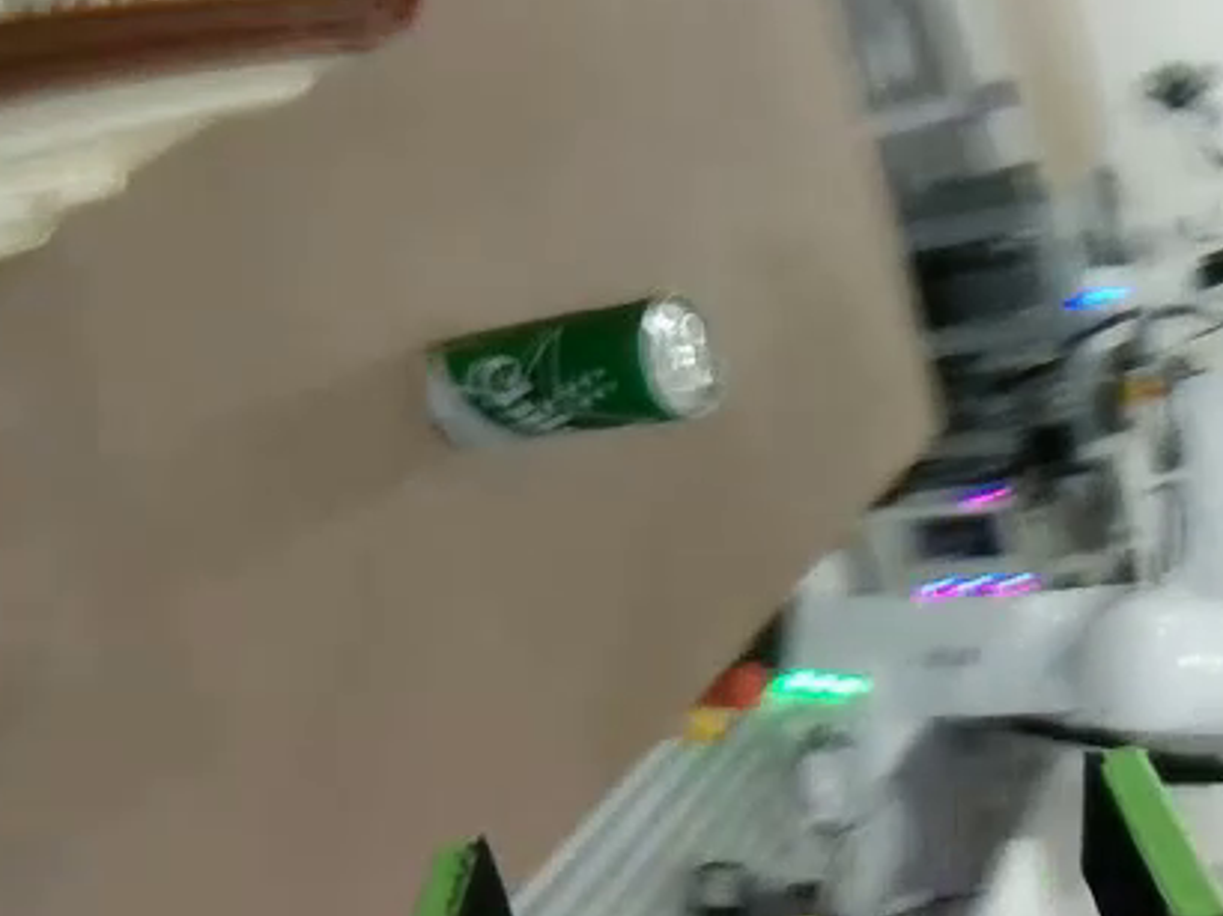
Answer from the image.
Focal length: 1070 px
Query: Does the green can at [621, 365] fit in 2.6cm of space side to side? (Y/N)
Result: N
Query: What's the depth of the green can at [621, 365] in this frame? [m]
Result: Roughly 0.424m
